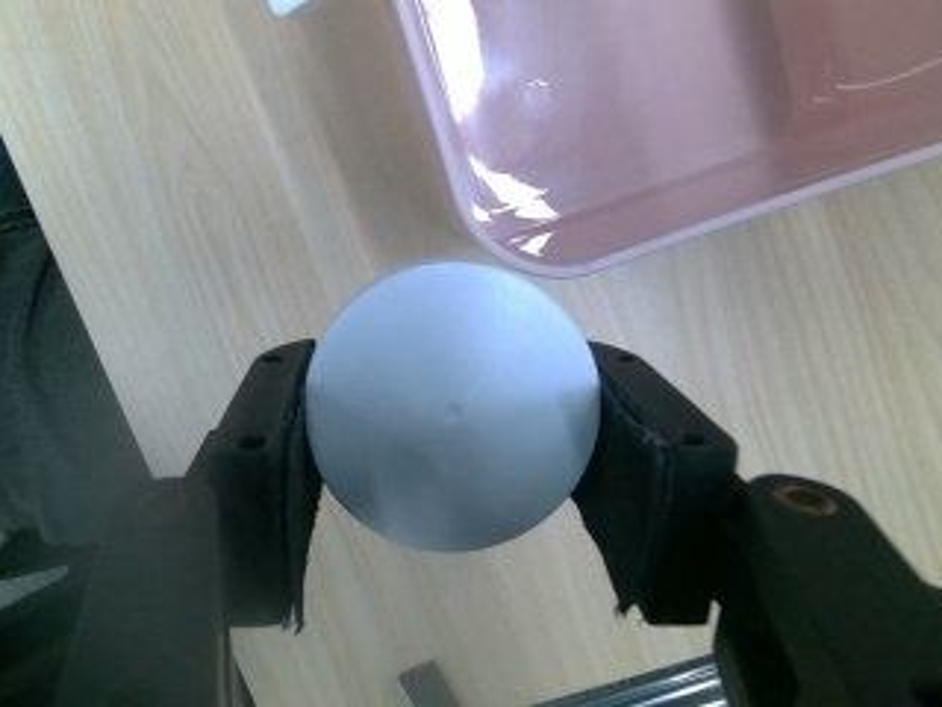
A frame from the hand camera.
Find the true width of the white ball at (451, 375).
around 4.0 centimeters
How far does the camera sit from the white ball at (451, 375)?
around 8.6 centimeters
